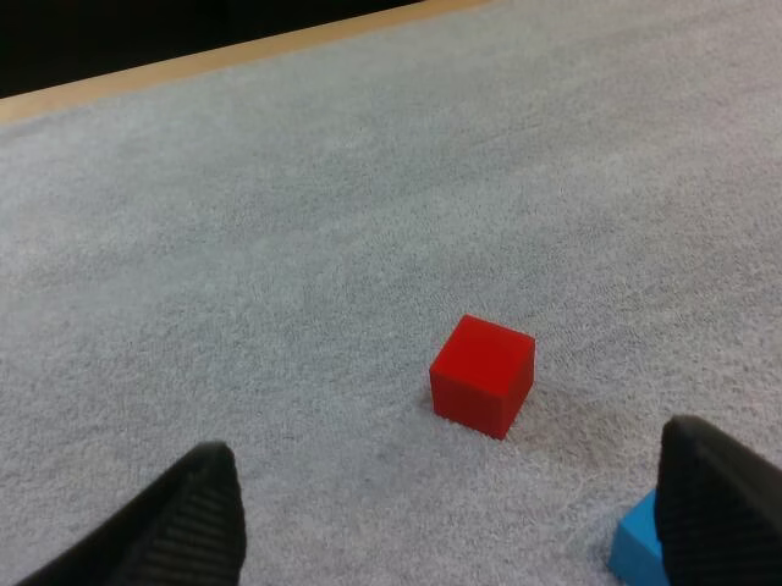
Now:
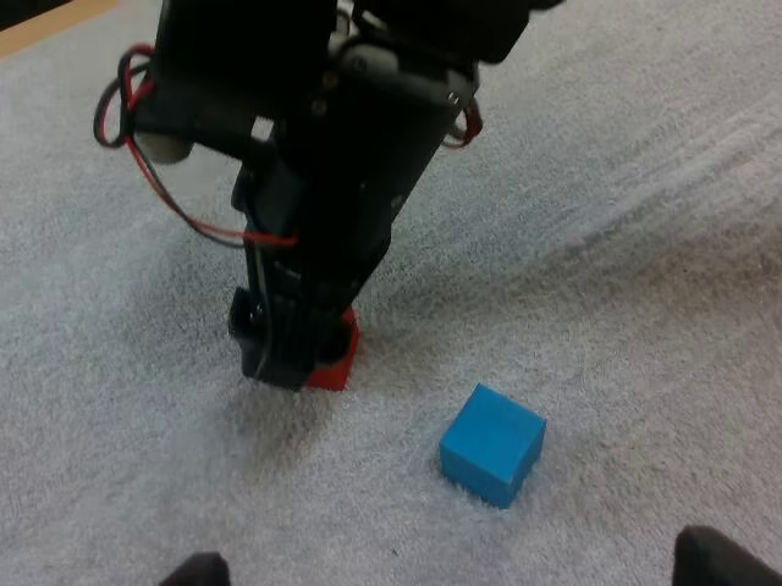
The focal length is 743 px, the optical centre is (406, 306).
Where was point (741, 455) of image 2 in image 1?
out of view
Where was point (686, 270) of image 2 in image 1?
out of view
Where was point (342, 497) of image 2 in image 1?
[478, 561]
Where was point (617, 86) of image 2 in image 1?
out of view
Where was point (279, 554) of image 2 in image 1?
out of view
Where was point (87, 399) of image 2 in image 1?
[227, 382]
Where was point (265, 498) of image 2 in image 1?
[387, 537]
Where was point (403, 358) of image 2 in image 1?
[582, 420]
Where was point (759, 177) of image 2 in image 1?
out of view
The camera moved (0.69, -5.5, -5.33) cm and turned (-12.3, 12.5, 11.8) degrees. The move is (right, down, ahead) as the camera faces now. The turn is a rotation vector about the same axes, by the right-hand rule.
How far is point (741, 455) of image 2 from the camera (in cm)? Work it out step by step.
In image 1: out of view, so can't triangulate
Depth: about 34.2 cm
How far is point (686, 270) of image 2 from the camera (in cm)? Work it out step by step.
In image 1: out of view, so can't triangulate
Depth: about 40.4 cm
